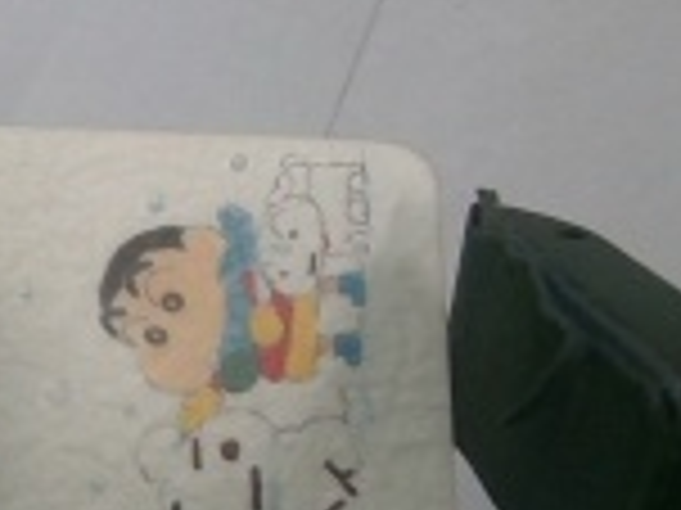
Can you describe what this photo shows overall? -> A pale, flat item with a rounded corner and cartoon drawings lies on a light grey surface. The drawings include a dark-haired child in colourful clothes and white characters, and they appear turned sideways. A dark greenish-black object comes in from the right, and the whole picture is blurry.
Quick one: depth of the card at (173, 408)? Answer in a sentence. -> It's roughly 9 cm from the lens.
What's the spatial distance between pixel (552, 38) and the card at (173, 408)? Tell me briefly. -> Roughly 15 cm in a straight line.
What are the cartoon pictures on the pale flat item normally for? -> They are normally there for decoration.
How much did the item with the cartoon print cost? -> I can't tell from the photo.
